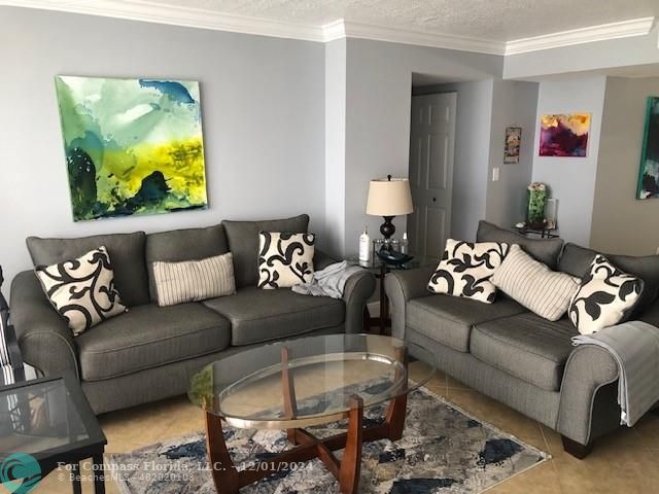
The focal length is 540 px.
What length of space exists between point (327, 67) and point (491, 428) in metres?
2.88

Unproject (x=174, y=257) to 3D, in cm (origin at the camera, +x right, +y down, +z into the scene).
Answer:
(-103, 7, 356)

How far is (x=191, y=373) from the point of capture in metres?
3.07

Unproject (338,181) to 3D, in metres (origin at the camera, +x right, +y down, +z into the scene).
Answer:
(0.07, -0.52, 4.29)

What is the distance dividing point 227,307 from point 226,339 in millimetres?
242

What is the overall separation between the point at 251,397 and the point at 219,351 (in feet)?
2.98

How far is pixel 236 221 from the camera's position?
3916 millimetres

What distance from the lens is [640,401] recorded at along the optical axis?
2.52 metres

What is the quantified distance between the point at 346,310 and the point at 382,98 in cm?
176

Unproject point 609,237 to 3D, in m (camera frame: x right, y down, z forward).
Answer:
(2.74, -0.10, 5.26)

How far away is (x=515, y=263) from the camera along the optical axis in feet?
11.0

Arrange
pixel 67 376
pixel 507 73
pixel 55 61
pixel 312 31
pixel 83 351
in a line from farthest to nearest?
pixel 507 73
pixel 312 31
pixel 55 61
pixel 83 351
pixel 67 376

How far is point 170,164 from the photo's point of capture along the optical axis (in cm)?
375

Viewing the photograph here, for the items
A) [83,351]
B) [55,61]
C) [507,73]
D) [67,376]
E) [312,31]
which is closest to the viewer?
[67,376]

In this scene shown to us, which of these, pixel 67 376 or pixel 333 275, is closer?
pixel 67 376

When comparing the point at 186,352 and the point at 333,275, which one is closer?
the point at 186,352

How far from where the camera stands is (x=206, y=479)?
2447 millimetres

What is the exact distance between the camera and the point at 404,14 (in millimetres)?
3689

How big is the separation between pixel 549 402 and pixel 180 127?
9.41ft

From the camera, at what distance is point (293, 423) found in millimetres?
2102

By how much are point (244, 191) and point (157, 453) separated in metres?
2.07

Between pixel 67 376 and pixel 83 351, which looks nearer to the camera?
pixel 67 376

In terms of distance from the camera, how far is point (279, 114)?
13.6 ft
